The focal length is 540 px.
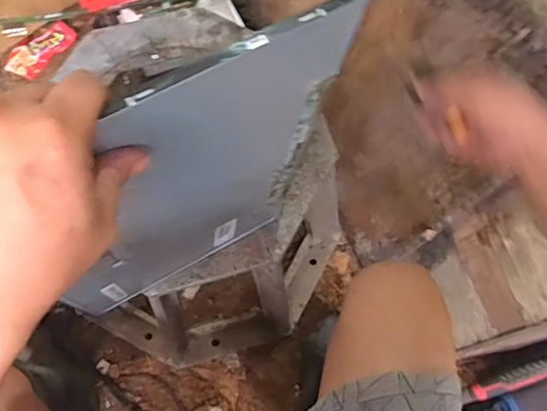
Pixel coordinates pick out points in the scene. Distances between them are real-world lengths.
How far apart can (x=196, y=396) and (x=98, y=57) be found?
0.581 metres

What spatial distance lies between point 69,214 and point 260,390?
0.799 m

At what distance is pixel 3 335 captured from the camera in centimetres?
20.8

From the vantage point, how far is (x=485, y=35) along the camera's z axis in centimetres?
75.9

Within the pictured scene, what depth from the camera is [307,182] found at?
0.704m

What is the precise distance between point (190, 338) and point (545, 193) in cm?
65.2

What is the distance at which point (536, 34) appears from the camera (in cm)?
69.9

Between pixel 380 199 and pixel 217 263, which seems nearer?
pixel 217 263

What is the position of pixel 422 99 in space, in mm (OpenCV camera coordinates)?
(148, -105, 553)

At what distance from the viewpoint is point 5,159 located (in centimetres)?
20.5

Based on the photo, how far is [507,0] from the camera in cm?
71.5

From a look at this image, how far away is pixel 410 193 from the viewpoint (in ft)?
3.003

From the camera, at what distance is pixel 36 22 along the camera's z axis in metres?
1.044

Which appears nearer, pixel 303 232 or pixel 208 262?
pixel 208 262

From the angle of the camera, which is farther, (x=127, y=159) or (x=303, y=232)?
(x=303, y=232)

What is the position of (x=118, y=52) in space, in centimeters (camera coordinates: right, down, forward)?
(-21.9, -21.5, 75.6)

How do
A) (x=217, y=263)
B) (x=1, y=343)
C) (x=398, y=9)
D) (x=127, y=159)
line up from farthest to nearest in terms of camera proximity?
(x=398, y=9), (x=217, y=263), (x=127, y=159), (x=1, y=343)

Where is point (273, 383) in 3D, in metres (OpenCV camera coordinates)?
(-0.002, 0.310, 0.945)

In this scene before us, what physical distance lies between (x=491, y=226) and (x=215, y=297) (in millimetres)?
490

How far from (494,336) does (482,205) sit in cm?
19.6

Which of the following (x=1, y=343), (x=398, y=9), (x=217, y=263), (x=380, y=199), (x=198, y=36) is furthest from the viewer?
(x=380, y=199)

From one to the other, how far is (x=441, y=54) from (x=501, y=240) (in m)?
0.284

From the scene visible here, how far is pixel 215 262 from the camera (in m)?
0.662
